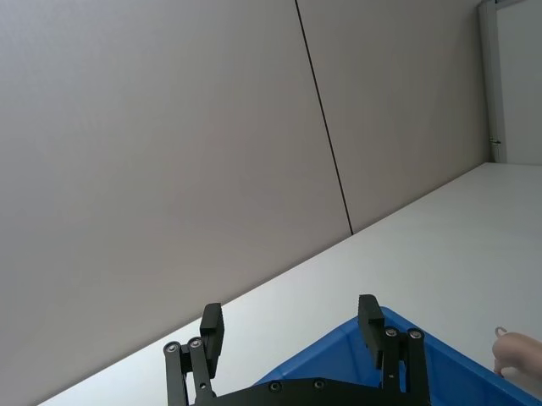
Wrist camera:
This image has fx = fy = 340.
The spot at pixel <82, 161> further away than the spot at pixel <329, 68>? Reply YES or NO.
Answer:
NO
depth of the spot at pixel <490, 43>
(Unit: m) A rough figure will do.
Answer:
As far as I can tell, the spot at pixel <490, 43> is 0.71 m from the camera.
Which object has the greater depth, the spot at pixel <417, 381> or the spot at pixel <39, 183>?
Answer:
In this photo, of the spot at pixel <417, 381> and the spot at pixel <39, 183>, the more distant one is the spot at pixel <39, 183>.
In this photo, does the spot at pixel <316, 184> lie less than 1.2 m from the point the shot was taken from? Reply YES or NO.
Answer:
YES
Tell me the distance between the spot at pixel <329, 68> and the spot at pixel <82, 161>. (Unit: m) A rough figure will do.
Answer:
From the spot at pixel <329, 68> to the spot at pixel <82, 161> it is 0.42 m.
Where along the depth axis is the spot at pixel <75, 46>, counting from the camera (m)? A rough figure will do.
Answer:
The spot at pixel <75, 46> has a depth from the camera of 0.41 m.
